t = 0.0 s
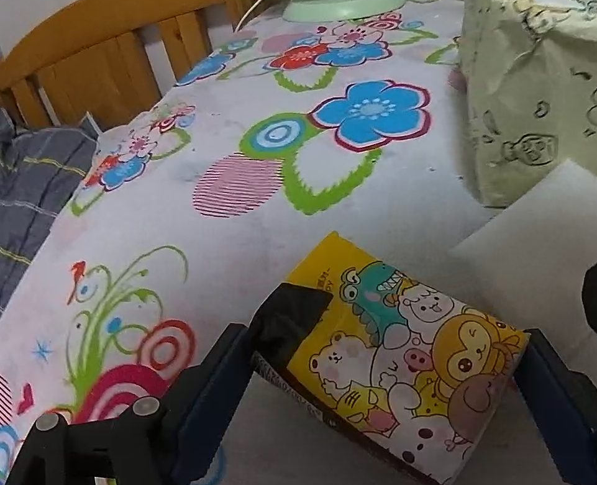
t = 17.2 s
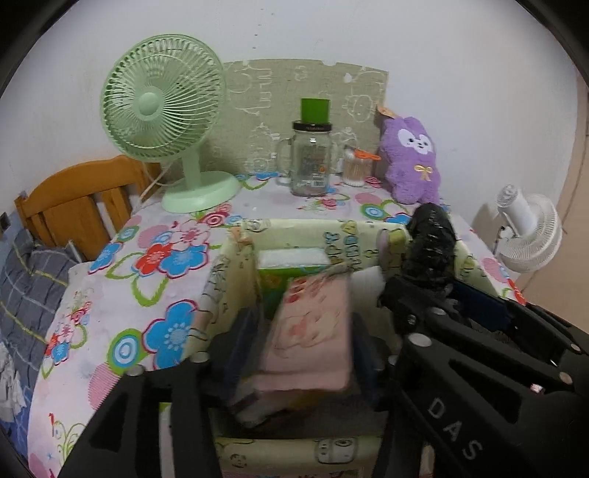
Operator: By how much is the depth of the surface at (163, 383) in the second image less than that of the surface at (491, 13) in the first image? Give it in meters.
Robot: 0.05 metres
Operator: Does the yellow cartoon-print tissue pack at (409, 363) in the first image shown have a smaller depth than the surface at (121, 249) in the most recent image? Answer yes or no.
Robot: yes
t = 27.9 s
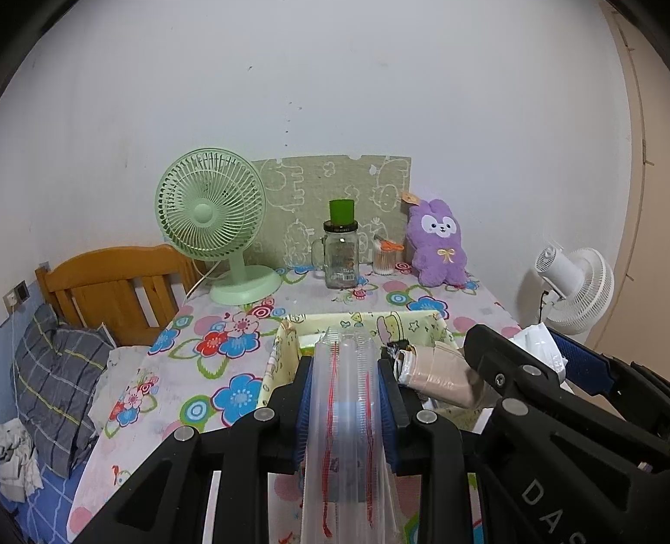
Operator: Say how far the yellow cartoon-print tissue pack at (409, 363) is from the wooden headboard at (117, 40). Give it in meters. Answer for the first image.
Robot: 0.85 metres
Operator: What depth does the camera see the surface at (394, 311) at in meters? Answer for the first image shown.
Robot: 0.10 metres
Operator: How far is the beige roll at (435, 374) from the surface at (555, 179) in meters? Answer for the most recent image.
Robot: 0.91 metres
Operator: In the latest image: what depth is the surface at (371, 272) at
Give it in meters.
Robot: 0.66 metres
